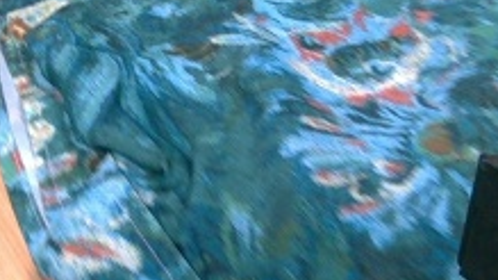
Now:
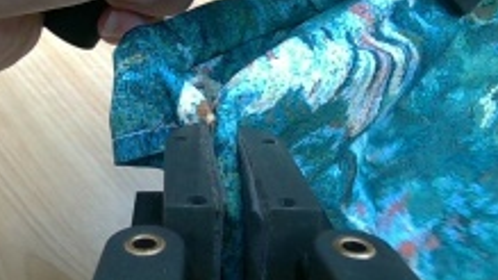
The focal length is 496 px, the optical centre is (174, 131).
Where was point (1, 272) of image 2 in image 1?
out of view
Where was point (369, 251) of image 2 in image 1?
on the gripper
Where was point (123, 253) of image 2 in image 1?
on the gripper
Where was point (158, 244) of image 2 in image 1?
on the gripper
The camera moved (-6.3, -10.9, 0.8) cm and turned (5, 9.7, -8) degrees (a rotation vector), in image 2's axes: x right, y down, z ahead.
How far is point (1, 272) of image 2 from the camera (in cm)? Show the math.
Same point in image 1: out of view, so can't triangulate
Estimated depth ≈ 21.0 cm
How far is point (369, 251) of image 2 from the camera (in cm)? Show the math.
Same point in image 1: it moves with the camera, so can't triangulate
Estimated depth ≈ 6.9 cm
